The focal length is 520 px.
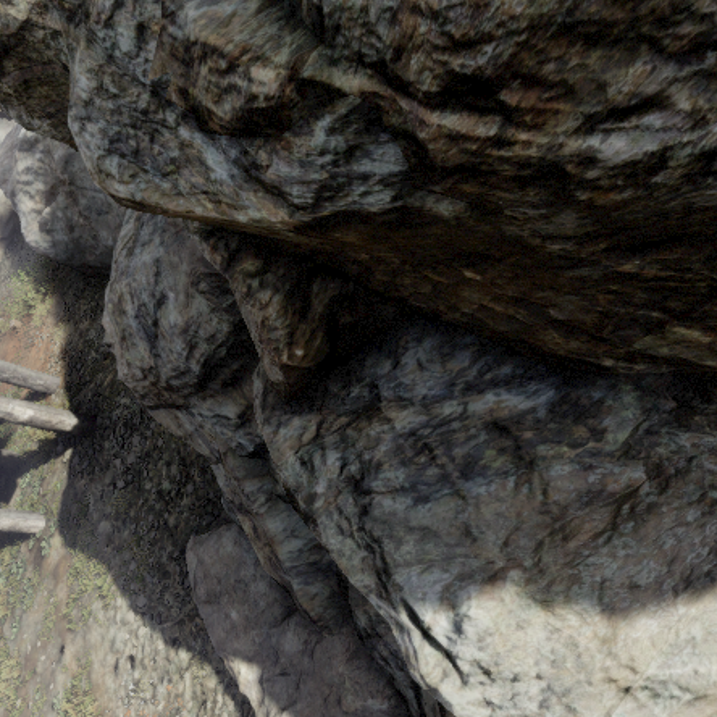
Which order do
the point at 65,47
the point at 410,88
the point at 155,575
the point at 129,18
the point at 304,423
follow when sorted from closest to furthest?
1. the point at 410,88
2. the point at 129,18
3. the point at 65,47
4. the point at 304,423
5. the point at 155,575

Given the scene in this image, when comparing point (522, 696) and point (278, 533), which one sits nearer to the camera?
point (522, 696)

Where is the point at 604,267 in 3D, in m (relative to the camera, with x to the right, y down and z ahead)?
(0.79, -0.31, 1.72)

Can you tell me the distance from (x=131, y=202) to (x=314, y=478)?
2.03m

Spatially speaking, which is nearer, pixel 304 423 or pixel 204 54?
pixel 204 54

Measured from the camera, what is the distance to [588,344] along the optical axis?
238 centimetres

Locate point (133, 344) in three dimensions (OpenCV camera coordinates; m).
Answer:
(-2.65, -0.18, 5.87)

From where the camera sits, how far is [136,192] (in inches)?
76.4

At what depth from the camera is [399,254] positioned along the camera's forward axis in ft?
6.64

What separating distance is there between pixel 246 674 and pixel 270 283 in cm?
520

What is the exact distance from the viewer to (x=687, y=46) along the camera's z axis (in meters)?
0.95

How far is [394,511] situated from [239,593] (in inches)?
173

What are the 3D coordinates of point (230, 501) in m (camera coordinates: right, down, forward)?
(-1.56, 1.67, 6.29)

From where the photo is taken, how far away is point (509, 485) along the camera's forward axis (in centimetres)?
278

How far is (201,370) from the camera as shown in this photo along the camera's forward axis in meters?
5.44

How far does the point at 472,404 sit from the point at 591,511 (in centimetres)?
74

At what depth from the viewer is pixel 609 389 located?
276 centimetres

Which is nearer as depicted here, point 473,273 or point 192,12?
point 192,12

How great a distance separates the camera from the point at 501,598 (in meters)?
2.78

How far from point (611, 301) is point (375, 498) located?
67.9 inches

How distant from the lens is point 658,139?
110 cm

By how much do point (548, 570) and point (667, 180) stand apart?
6.81ft

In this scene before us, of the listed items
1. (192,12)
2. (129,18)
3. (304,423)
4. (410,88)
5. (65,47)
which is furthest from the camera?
(304,423)
